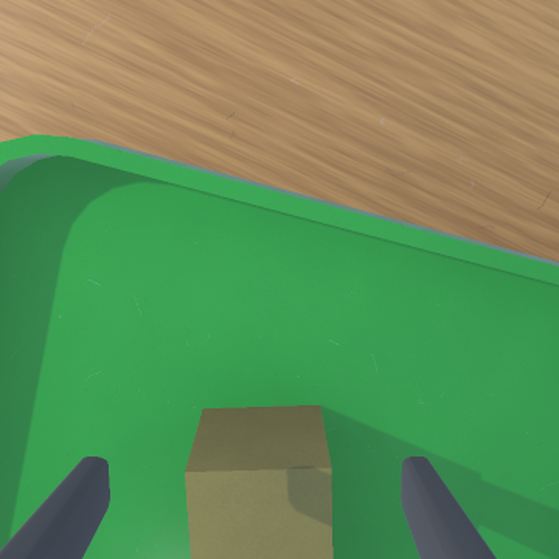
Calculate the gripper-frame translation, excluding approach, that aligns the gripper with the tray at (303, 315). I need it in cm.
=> Right by 1.3cm; up by 1.8cm.
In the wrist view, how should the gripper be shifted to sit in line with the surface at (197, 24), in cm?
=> Left by 1.9cm; up by 10.6cm.
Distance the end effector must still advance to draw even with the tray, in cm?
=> Around 7.0cm.
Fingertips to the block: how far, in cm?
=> Around 3.7cm.
